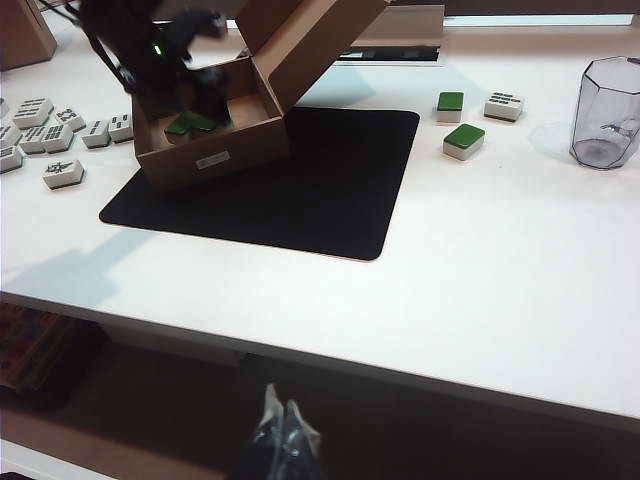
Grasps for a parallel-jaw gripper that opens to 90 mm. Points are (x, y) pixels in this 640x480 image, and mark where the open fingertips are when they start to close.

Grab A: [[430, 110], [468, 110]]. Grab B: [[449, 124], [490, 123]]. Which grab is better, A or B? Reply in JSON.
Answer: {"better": "A", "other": "misses"}

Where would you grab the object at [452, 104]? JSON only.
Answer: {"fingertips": [[430, 110], [469, 110]]}

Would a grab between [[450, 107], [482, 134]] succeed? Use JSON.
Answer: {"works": false, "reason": "misses"}

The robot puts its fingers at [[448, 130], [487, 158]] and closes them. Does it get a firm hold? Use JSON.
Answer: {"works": true}

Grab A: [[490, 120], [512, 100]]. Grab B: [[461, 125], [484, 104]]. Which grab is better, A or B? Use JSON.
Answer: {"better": "A", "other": "slips"}

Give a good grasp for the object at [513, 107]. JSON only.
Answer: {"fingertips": [[473, 111], [531, 111]]}

